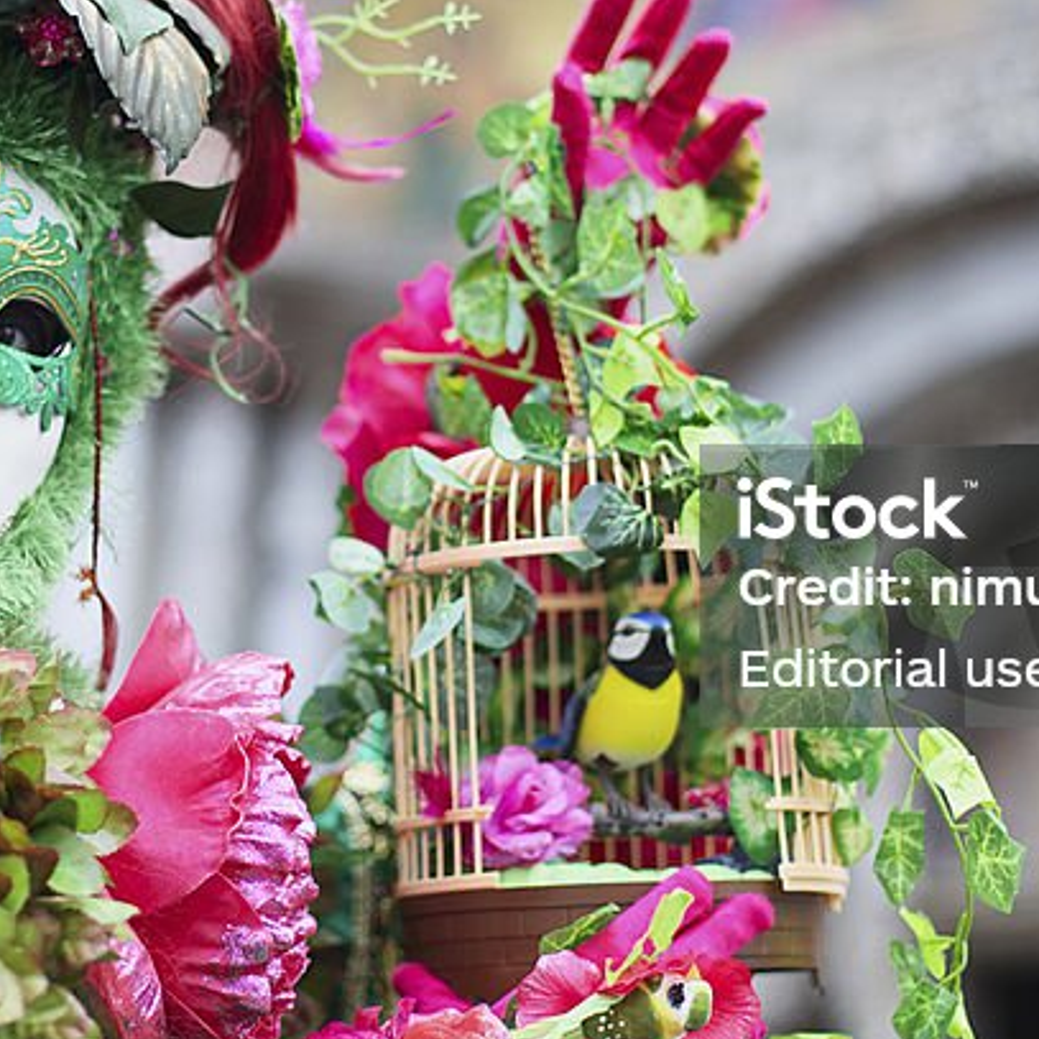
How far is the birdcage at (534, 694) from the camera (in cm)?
153.3
